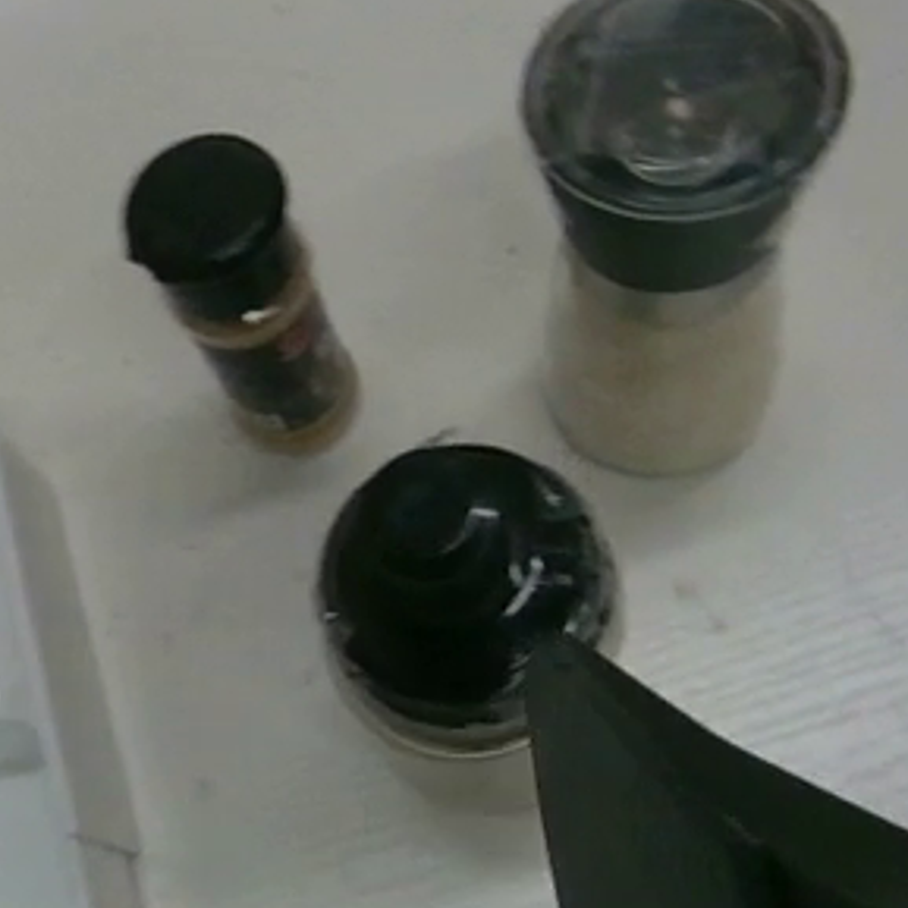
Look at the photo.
**Could you tell me the width of the black-capped condiment bottle located at [208, 224]?
A: 9.8 cm
B: 5.9 cm
C: 3.6 cm
D: 16.1 cm**
C

**The black-capped condiment bottle located at [208, 224] is how far from the camera?
A: 136.6 cm
B: 28.9 cm
C: 62.8 cm
D: 297.1 cm**
B

**How far back from the lens is the jar located at [683, 105]?
A: 34.0 cm
B: 17.0 cm
C: 24.0 cm**
C

